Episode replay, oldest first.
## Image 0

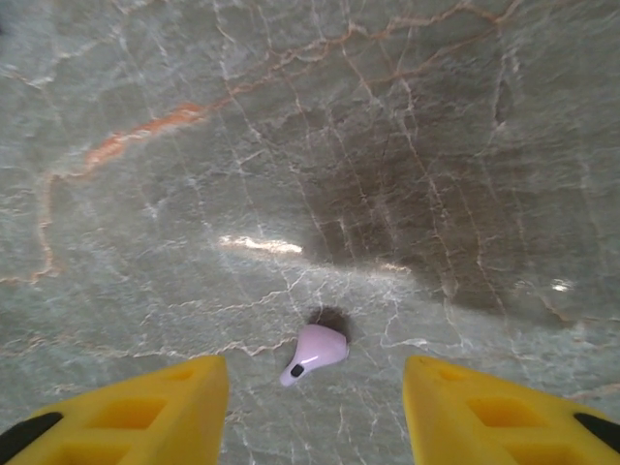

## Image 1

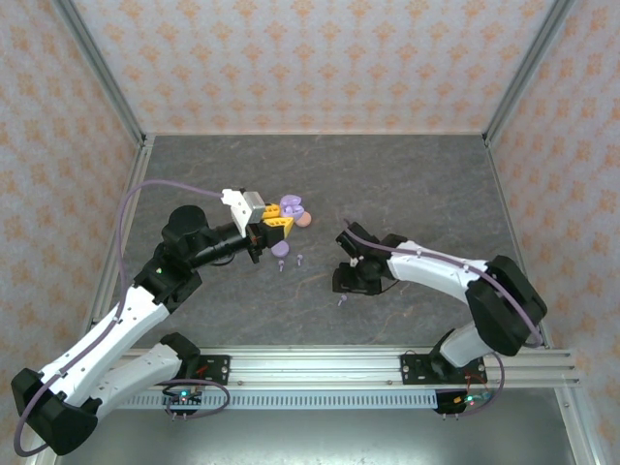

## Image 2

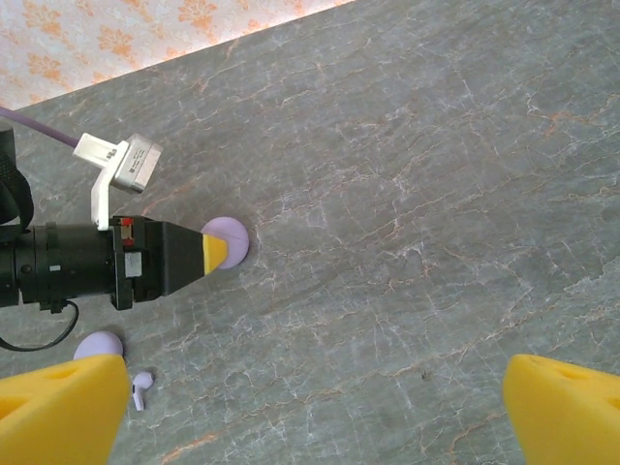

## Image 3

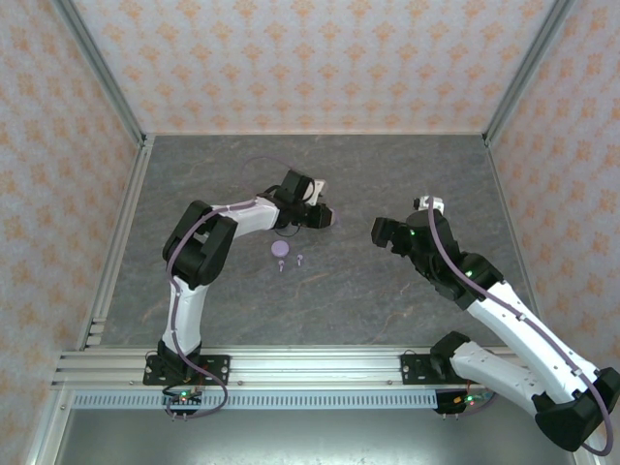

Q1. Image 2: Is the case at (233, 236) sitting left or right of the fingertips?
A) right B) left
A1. B) left

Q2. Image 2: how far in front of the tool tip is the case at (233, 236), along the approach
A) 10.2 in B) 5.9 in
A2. A) 10.2 in

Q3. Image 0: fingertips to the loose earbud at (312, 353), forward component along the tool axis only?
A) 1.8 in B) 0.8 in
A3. B) 0.8 in

